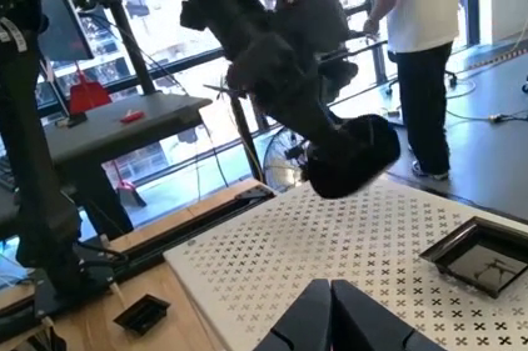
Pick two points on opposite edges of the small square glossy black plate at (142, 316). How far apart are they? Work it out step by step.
Actual size ≈ 5.9 cm
Edge pixels: (126, 329), (160, 300)
Size in pixels = √((160 − 126)² + (329 − 300)²) = 45 px
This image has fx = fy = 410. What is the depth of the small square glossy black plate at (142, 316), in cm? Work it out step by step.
Distance = focal length × actual size ÷ size in pixels = 410 × 5.9 ÷ 45 = 53.8 cm
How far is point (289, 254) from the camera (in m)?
0.35
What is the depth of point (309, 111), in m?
0.37
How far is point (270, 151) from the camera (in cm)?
237.6
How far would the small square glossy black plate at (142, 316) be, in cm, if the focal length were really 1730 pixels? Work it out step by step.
Distance = focal length × actual size ÷ size in pixels = 1730 × 5.9 ÷ 45 = 226.8 cm
